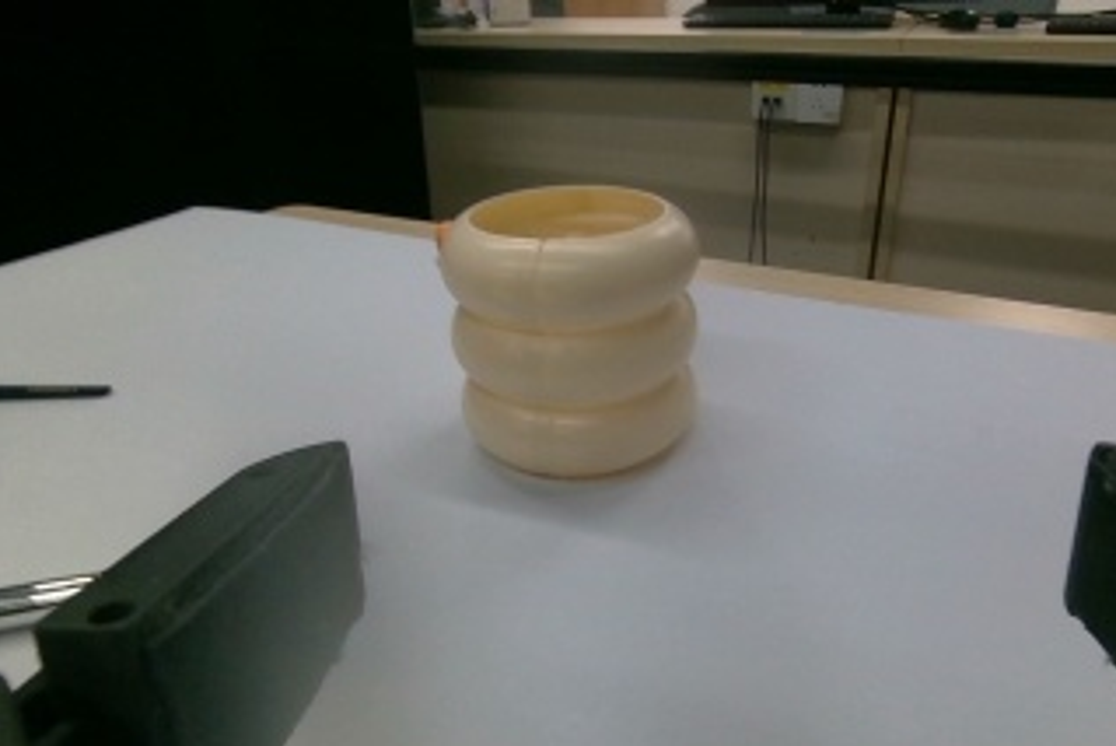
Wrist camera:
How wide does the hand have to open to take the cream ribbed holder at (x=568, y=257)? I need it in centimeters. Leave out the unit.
10
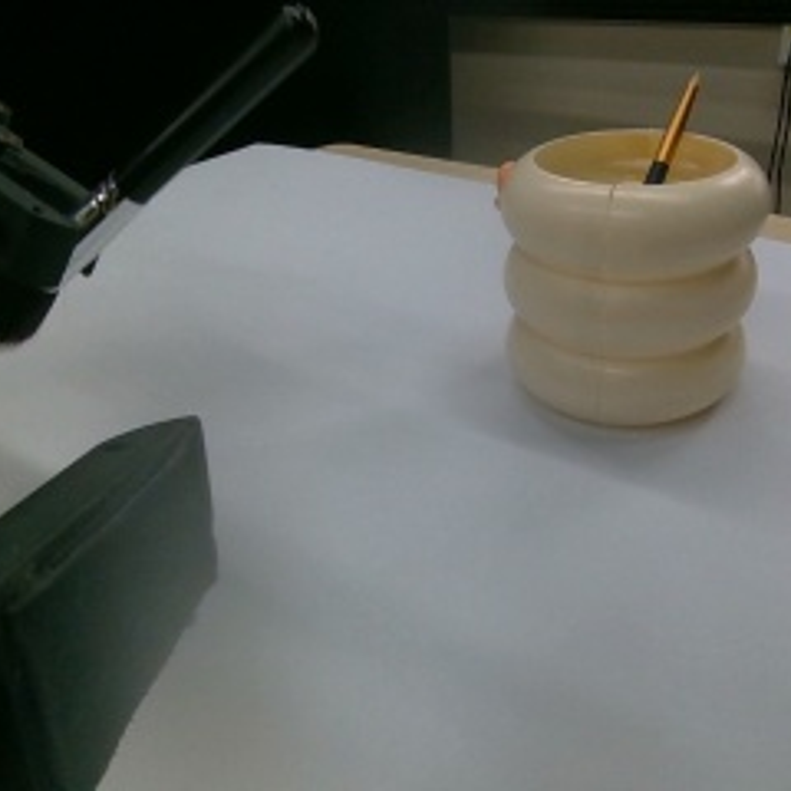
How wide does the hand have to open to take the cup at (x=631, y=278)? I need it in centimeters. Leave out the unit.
10
